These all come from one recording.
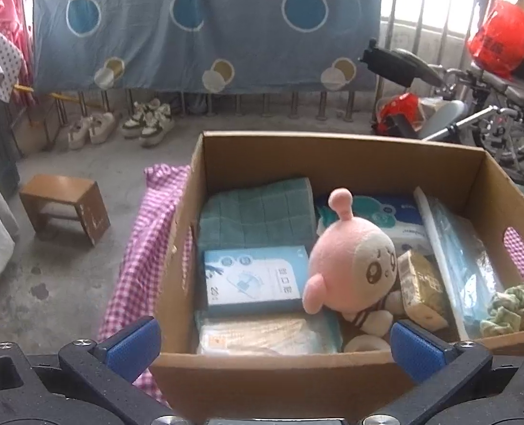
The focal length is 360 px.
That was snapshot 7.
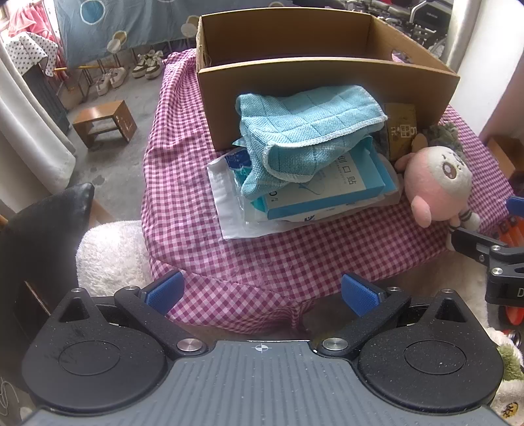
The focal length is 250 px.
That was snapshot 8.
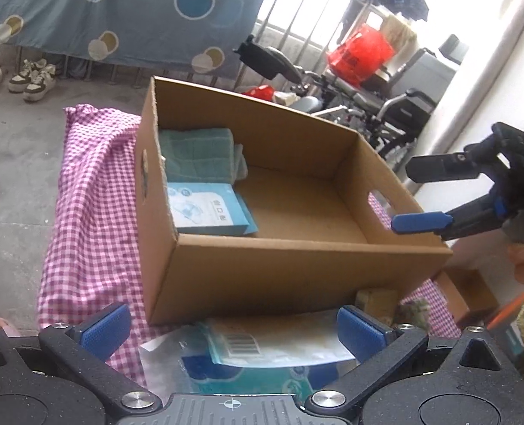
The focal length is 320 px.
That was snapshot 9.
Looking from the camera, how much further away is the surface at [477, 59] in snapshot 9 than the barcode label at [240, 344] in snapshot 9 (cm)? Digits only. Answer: 71.8
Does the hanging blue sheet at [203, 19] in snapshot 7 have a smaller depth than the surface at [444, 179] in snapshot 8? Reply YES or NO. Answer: NO
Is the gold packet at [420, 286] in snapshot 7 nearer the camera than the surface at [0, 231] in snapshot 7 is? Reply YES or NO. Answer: YES
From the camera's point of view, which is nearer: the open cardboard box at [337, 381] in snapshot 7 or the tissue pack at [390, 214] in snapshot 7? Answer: open cardboard box
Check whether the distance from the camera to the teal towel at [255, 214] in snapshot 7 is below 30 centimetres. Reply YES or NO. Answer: NO
